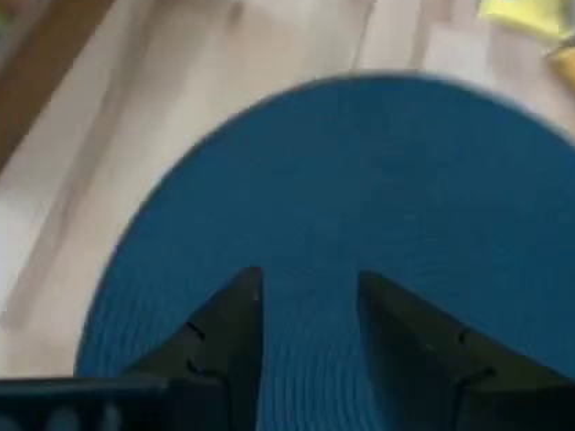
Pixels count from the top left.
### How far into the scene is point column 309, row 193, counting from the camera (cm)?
25.4 cm

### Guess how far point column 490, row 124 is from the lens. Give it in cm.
29.8 cm

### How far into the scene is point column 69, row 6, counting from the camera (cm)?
21.9 cm

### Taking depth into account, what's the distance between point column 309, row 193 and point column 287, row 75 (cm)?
7.7 cm

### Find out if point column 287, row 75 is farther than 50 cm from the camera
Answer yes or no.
no

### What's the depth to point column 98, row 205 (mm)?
226 mm

